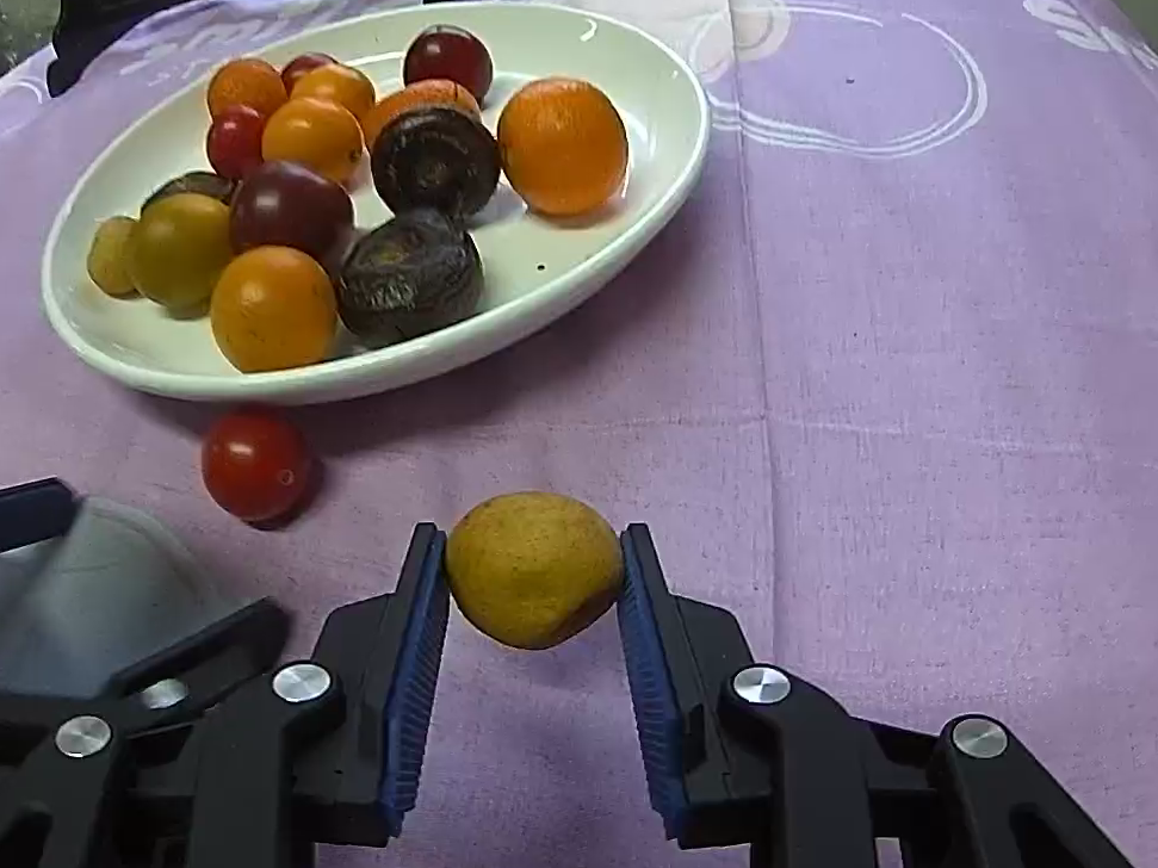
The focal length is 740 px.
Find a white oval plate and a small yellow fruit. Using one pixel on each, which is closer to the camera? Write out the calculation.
White oval plate: pixel (650, 146), depth ≈ 25.6 cm
Small yellow fruit: pixel (534, 566), depth ≈ 10.7 cm
Compare the depths: 10.7 < 25.6
Answer: small yellow fruit
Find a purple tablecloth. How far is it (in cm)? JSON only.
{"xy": [1008, 324], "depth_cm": 18.8}
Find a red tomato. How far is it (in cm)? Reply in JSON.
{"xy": [254, 465], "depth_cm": 17.3}
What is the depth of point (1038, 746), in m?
0.112
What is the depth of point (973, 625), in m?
0.135
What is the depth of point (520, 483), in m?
0.183
